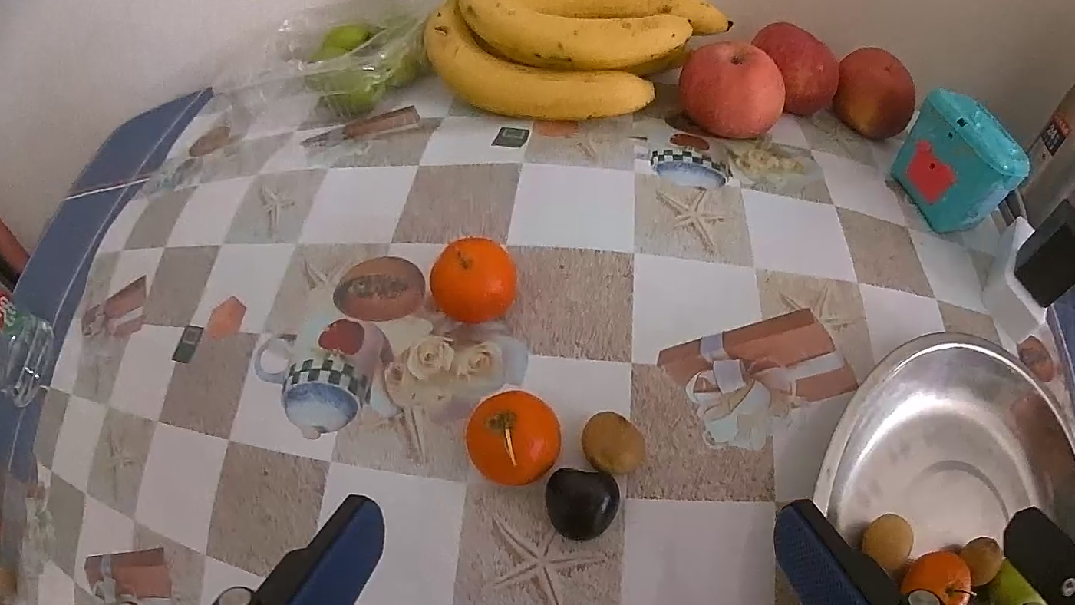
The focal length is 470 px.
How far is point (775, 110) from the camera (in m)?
0.258
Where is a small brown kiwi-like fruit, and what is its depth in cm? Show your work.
Pixel: (611, 442)
Edge pixels: (588, 420), (635, 468)
Size in pixels = sqrt((635 - 588)**2 + (468 - 420)**2) = 67 px
Actual size ~ 2.6 cm
Distance = focal length * actual size / size in pixels = 470 * 2.6 / 67 = 18.2 cm
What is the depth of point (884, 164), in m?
0.294
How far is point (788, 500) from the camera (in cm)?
18.8
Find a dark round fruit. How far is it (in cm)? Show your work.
Pixel: (582, 500)
Edge pixels: (546, 501), (617, 509)
Size in pixels = sqrt((617 - 546)**2 + (509 - 501)**2) = 71 px
Actual size ~ 2.7 cm
Distance = focal length * actual size / size in pixels = 470 * 2.7 / 71 = 17.9 cm
